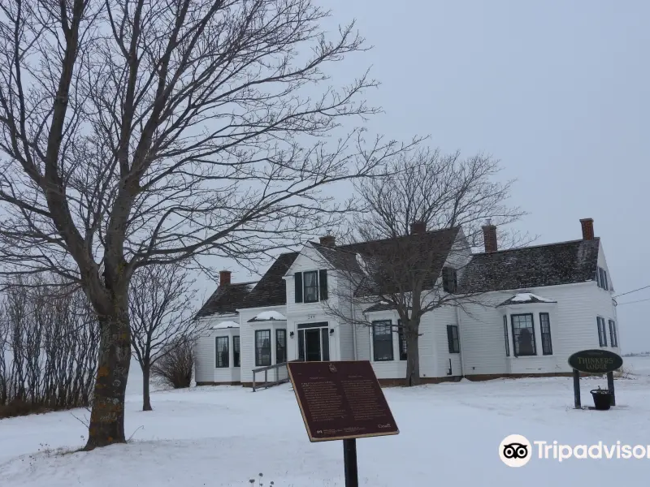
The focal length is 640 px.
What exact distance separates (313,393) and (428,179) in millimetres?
18877

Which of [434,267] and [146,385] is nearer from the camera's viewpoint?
[146,385]

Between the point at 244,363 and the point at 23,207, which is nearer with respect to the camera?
the point at 23,207

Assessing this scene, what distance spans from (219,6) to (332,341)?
20205mm

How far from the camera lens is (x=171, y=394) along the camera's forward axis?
96.3 ft

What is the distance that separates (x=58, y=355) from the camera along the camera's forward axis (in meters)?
21.5

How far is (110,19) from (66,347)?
14270mm

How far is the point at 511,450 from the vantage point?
10756 millimetres

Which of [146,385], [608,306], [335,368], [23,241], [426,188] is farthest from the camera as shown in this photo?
[608,306]

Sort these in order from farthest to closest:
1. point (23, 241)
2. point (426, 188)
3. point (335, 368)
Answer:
1. point (426, 188)
2. point (23, 241)
3. point (335, 368)

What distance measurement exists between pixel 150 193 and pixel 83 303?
12927 mm

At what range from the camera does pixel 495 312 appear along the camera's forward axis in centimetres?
2889

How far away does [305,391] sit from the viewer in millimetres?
7076

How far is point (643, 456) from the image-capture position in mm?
10260

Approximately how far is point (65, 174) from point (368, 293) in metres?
19.1

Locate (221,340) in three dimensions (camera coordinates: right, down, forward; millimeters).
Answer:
(-5698, 5343, 34892)

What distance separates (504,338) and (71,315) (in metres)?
18.2

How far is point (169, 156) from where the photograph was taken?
11.0 m

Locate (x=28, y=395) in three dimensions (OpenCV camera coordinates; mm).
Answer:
(-9868, 5064, 20988)

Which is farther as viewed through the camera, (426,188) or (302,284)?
(302,284)

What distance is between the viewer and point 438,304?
981 inches

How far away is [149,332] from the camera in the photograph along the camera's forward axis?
20.0m

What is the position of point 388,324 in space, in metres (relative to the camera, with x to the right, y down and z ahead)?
(2.87, 3.64, 28.62)
